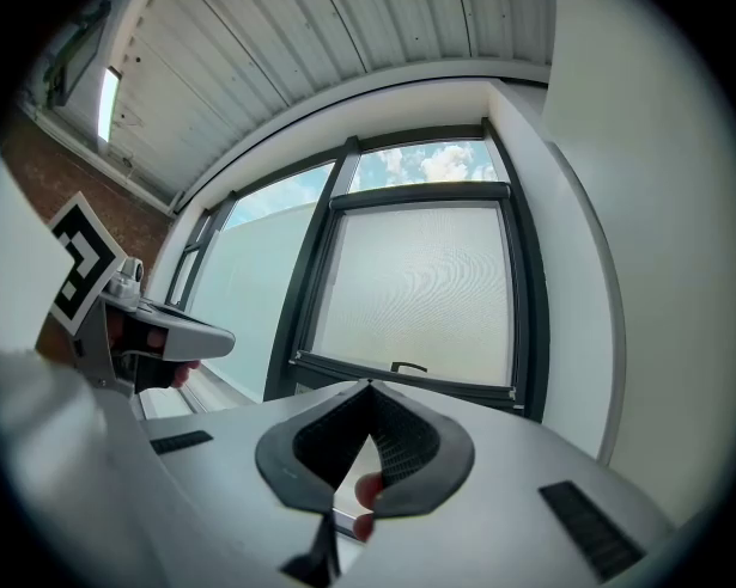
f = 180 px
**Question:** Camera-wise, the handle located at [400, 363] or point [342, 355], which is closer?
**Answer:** The handle located at [400, 363] is closer to the camera.

